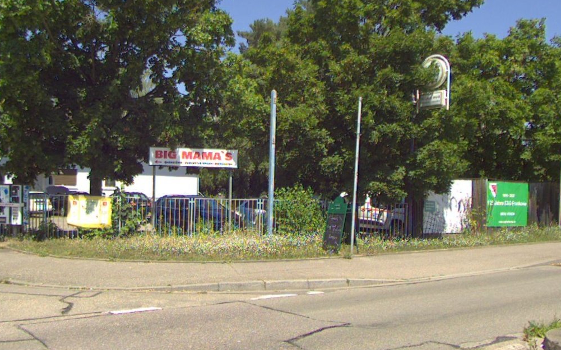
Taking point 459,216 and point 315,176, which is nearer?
point 315,176

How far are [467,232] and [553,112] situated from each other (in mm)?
7534

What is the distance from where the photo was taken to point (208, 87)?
15.9 metres

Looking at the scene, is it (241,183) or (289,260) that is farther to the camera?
(241,183)

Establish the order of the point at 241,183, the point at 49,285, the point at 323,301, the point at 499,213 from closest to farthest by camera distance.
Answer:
the point at 323,301, the point at 49,285, the point at 499,213, the point at 241,183

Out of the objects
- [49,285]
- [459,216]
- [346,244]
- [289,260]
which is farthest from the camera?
[459,216]

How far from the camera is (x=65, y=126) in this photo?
46.1 ft

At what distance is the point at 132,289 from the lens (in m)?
8.79

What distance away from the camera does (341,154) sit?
16.2 meters

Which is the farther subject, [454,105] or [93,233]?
[454,105]

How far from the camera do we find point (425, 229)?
18.2 meters

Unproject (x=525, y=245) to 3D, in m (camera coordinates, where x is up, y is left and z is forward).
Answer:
(-1.93, -6.76, 16.69)

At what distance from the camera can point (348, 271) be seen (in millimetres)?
10705

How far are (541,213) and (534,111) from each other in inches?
174

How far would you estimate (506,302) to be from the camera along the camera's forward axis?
8.66 metres

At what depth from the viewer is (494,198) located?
20.7m

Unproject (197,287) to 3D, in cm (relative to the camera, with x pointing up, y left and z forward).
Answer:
(-179, 138, 896)

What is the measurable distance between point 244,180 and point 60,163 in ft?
123

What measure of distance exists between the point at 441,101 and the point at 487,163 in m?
9.19

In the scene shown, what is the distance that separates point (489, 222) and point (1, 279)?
16.6 meters

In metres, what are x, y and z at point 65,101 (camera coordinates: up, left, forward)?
(1.95, 5.89, 14.51)

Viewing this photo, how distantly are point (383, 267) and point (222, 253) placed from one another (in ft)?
10.9

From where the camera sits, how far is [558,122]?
861 inches
